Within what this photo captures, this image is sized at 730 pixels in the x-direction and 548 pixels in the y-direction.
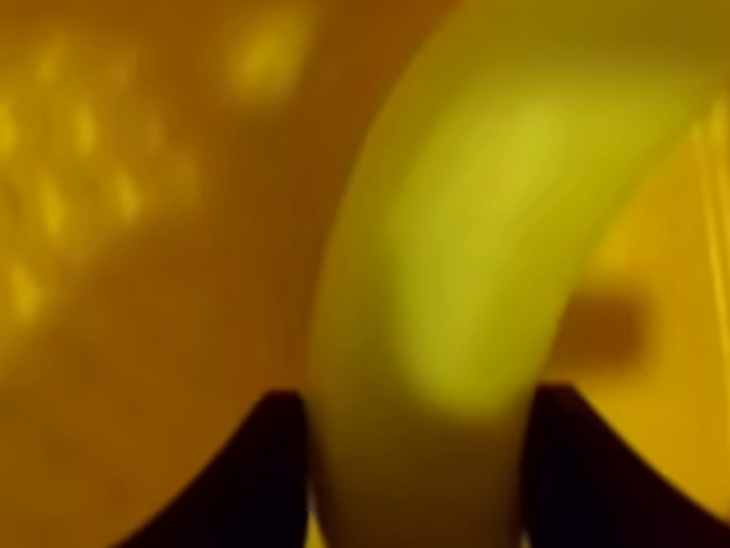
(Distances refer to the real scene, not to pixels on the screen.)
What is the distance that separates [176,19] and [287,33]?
3.0cm

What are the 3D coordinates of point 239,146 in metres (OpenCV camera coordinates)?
(-0.029, -0.029, 0.204)

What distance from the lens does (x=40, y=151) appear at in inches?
6.57

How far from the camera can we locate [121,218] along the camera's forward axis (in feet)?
0.612

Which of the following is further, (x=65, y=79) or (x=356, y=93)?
(x=356, y=93)

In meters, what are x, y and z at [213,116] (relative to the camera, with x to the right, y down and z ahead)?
(-0.034, -0.035, 0.199)

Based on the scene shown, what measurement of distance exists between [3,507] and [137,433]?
0.123 feet

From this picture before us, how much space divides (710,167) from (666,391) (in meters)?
0.055

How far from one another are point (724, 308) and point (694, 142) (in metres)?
0.041

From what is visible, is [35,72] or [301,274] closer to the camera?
[35,72]

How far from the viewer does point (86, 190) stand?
179 mm

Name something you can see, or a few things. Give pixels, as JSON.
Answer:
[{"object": "banana", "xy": [483, 271]}]

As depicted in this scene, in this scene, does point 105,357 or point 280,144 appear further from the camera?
point 280,144

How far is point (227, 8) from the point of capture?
18.9 centimetres

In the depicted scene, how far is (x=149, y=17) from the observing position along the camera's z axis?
174mm

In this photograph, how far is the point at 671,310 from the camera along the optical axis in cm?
20.6

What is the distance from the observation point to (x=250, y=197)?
8.11 inches

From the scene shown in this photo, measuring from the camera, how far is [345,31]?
0.666 ft
